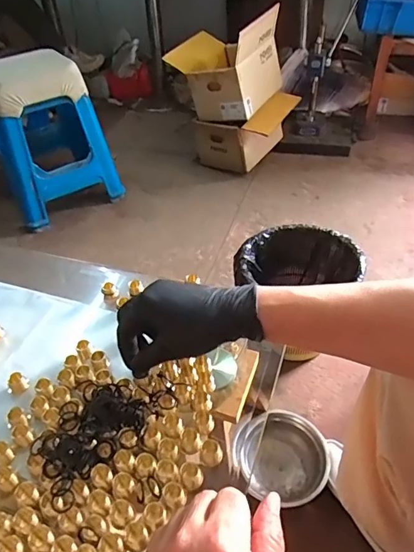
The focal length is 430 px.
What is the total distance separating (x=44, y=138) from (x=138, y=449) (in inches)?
65.36

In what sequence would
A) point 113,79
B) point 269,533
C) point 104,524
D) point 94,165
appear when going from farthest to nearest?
1. point 113,79
2. point 94,165
3. point 104,524
4. point 269,533

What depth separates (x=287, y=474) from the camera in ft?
2.821

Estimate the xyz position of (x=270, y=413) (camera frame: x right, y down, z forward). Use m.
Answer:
(0.131, 0.286, 0.888)

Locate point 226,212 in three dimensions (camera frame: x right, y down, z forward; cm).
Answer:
(6.9, -23.1, 153.5)

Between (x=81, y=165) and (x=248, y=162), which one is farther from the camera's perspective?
(x=248, y=162)

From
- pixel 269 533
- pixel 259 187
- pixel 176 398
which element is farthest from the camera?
pixel 259 187

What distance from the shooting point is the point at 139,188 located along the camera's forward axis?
5.428 ft

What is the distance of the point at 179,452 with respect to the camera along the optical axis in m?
0.393

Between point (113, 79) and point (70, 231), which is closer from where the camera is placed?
point (70, 231)

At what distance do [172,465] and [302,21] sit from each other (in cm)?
222.8

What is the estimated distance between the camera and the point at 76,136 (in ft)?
5.825

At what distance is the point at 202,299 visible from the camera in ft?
1.307

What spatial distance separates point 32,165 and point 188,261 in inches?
23.93

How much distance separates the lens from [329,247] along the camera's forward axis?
102.5 cm

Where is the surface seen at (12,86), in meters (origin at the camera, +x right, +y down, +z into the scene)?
(-0.617, -0.602, 1.330)

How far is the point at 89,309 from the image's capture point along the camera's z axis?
1.786ft

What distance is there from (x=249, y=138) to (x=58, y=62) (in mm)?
703

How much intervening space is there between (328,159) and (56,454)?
1.715m

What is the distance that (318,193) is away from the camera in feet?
5.279

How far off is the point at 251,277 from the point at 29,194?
36.09 inches

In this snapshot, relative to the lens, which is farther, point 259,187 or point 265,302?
point 259,187

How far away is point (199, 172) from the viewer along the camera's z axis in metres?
1.725
